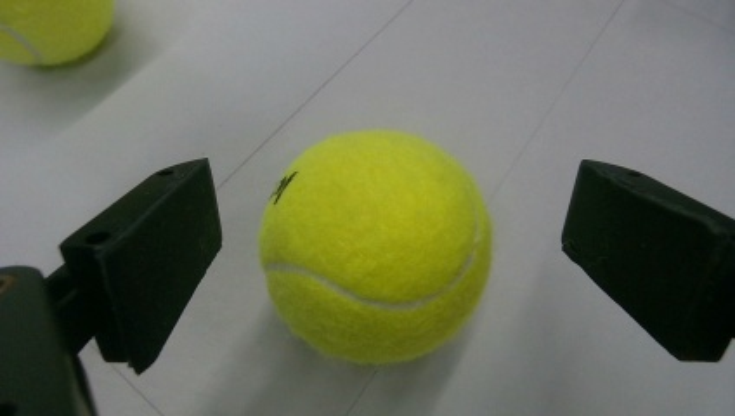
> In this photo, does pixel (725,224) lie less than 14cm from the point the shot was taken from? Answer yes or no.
yes
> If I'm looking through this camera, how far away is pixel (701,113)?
approximately 18.4cm
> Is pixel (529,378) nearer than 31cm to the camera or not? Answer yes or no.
yes
